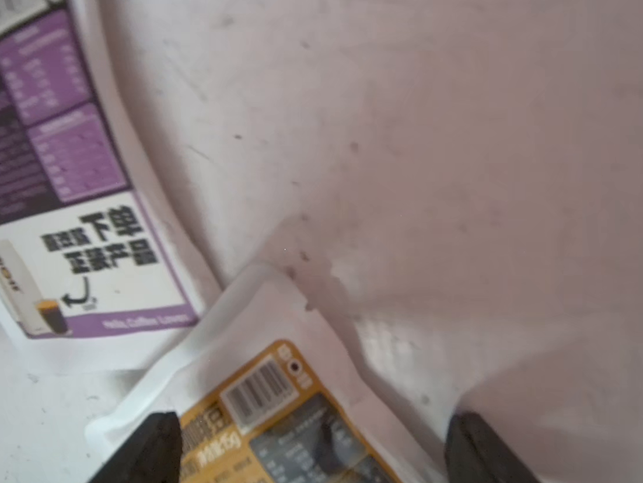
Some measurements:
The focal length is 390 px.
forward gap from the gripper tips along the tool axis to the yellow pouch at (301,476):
0.2 in
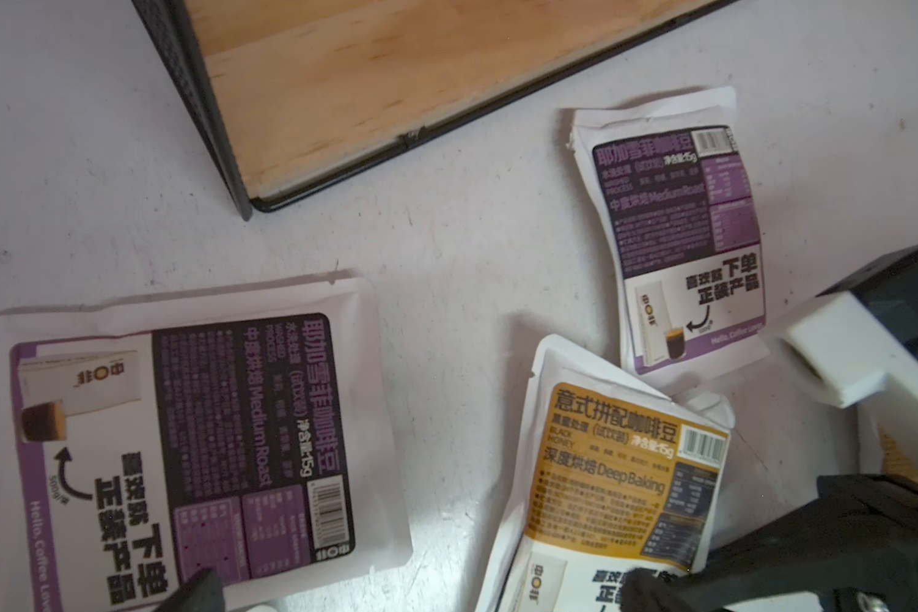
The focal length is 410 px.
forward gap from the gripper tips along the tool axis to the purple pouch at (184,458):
1.6 in
